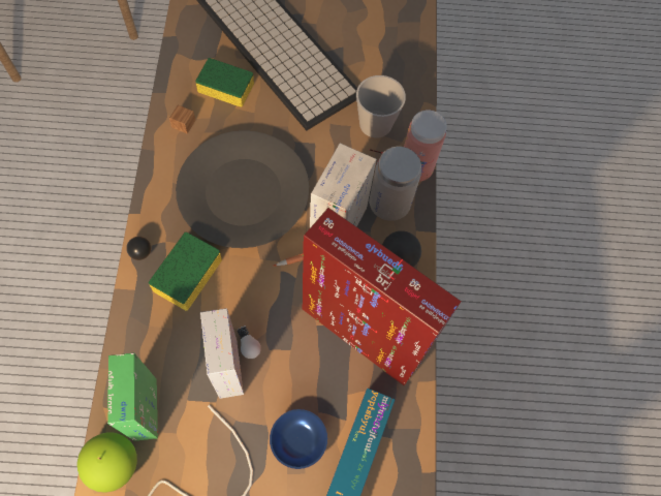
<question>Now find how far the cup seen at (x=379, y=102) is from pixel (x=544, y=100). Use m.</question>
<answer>1.11 metres</answer>
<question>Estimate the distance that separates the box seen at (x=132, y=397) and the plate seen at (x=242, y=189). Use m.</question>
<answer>0.44 metres</answer>
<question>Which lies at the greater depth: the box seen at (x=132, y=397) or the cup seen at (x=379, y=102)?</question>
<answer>the cup</answer>
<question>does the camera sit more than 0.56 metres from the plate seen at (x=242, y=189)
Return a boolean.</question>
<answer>true</answer>
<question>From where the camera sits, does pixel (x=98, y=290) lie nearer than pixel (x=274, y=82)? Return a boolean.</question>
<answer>false</answer>
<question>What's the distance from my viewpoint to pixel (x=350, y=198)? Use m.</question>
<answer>1.04 metres</answer>
